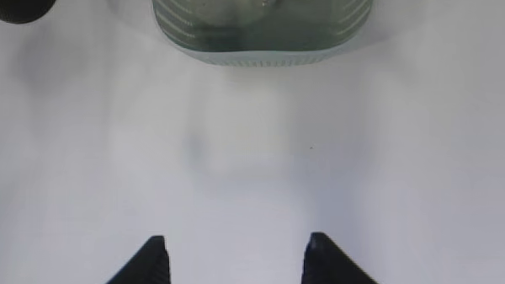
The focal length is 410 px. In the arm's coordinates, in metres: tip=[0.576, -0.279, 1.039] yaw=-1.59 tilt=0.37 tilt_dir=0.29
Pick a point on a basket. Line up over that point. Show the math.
Basket: pixel (261, 16)
Going straight down, the gripper lands at: (261, 168)
Gap right in the picture ≈ -0.001 m
Gap up in the picture ≈ 0.132 m
Picture right, in the arm's axes = (cos(yaw), sin(yaw)) = (cos(-1.59), sin(-1.59)) = (-0.019, -1.000)
Picture up, in the arm's axes = (-sin(yaw), cos(yaw)) = (1.000, -0.019)
Move = gap right · picture right + gap up · picture up = -0.001 · (-0.019, -1.000) + 0.132 · (1.000, -0.019) = (0.132, -0.002) m
New position = tip + move = (0.576, -0.279) + (0.132, -0.002) = (0.708, -0.281) m
Length of the move = √(0.132² + (-0.002)²) = 0.132 m
Lined up to begin with (within 0.02 m)? 0.132 ≥ 0.02, so no
